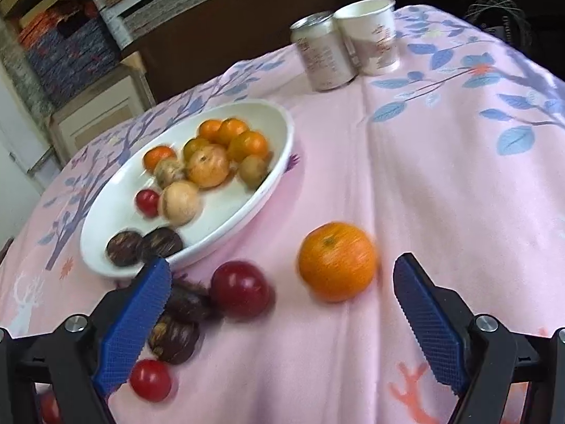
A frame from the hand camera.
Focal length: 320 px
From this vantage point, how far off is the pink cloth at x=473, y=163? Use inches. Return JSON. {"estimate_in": 8}
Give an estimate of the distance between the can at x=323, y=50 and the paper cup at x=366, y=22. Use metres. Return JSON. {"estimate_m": 0.07}
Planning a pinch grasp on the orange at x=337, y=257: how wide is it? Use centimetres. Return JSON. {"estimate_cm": 4}
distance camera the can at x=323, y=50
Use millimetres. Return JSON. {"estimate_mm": 366}
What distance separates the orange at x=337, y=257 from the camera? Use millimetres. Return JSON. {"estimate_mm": 165}
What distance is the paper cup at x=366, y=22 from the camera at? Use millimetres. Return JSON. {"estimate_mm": 325}
